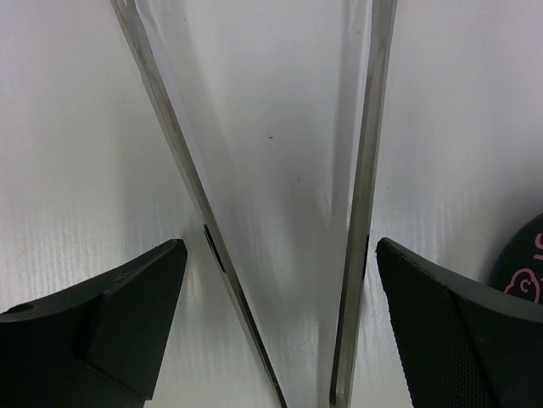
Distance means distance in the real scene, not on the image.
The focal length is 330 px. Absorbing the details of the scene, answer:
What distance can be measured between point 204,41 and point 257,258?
0.10 metres

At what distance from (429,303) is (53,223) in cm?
15.3

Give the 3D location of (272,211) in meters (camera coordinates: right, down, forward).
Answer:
(-0.001, 0.003, 0.153)

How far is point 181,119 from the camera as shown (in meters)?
0.15

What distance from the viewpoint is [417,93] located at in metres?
0.16

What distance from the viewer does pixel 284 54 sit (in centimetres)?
15.2

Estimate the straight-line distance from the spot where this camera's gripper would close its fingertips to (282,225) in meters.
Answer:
0.01

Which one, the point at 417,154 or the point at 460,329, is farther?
the point at 417,154

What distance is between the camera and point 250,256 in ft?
0.50

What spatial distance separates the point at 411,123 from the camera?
0.16 metres

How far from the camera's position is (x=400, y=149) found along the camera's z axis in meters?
0.16

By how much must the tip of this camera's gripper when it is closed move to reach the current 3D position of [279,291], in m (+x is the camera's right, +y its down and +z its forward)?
(0.001, 0.022, 0.006)

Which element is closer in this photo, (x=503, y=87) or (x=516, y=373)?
(x=516, y=373)

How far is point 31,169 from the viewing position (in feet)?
0.47

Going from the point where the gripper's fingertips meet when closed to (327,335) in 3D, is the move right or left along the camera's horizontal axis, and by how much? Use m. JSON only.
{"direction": "right", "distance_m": 0.024}

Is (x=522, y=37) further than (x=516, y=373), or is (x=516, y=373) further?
(x=522, y=37)

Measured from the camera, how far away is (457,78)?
0.524 feet

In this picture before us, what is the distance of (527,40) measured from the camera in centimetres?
16.3

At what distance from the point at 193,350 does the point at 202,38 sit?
0.14 meters

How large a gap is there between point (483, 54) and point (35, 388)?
0.21 metres

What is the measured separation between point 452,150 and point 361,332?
9.9 cm

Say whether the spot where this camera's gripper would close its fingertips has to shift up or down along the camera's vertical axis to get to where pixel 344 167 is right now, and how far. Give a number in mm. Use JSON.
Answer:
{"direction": "up", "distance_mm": 36}

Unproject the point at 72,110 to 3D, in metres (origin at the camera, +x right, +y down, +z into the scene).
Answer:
(-0.090, -0.041, 0.145)

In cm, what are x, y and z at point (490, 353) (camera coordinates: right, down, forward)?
(4.5, 3.1, 6.9)

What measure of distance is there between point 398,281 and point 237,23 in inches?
5.14
